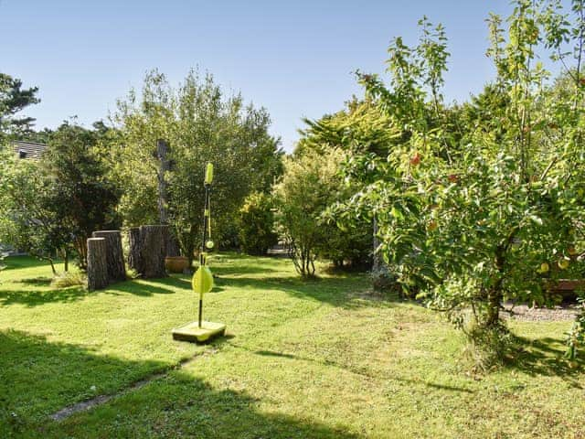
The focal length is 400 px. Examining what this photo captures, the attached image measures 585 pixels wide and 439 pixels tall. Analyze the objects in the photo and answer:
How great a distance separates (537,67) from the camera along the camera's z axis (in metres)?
4.15

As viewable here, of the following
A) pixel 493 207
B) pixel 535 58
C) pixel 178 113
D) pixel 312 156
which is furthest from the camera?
pixel 178 113

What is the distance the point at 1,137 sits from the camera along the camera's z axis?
754 cm

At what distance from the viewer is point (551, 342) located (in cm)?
535

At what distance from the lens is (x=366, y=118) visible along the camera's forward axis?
15406 mm

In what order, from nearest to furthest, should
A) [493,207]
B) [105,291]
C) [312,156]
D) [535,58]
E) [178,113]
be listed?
[493,207] → [535,58] → [105,291] → [312,156] → [178,113]

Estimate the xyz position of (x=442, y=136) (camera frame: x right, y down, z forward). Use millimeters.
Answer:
(1699, -935, 4555)

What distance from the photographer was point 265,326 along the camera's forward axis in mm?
6402

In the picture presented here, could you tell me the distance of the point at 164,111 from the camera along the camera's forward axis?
554 inches

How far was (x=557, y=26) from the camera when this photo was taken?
403 centimetres

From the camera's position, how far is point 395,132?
13516mm

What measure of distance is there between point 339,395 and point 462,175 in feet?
7.95

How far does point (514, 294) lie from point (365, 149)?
7.19 ft

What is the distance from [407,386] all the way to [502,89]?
3.46 m

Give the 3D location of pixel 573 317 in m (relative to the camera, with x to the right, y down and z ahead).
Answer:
(4.61, 1.61, 6.61)

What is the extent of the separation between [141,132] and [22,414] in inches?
455

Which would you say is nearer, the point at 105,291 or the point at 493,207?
the point at 493,207

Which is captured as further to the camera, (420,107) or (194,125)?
(194,125)

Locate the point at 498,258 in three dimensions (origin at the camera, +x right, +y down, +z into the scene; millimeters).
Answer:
(2181, 411, 4266)

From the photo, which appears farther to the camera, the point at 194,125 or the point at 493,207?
the point at 194,125

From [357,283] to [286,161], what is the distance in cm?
437

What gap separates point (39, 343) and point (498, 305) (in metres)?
5.95

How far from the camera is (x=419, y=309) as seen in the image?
7.59m
